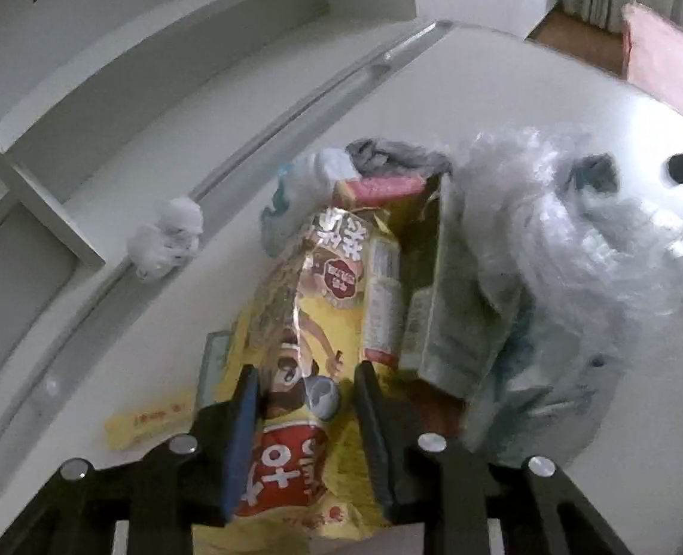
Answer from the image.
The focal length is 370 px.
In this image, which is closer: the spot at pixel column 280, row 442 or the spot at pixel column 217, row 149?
The spot at pixel column 280, row 442, it seems.
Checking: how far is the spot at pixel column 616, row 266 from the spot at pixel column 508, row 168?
The distance is about 62 mm.
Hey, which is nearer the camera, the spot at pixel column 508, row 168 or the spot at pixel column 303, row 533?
That would be the spot at pixel column 303, row 533.
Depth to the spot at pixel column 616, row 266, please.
106 mm from the camera.
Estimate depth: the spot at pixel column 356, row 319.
Approximately 136 mm.
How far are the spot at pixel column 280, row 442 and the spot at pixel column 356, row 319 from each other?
About 55 mm, straight-line.
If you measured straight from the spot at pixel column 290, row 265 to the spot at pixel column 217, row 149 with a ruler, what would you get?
I'd say 205 mm.
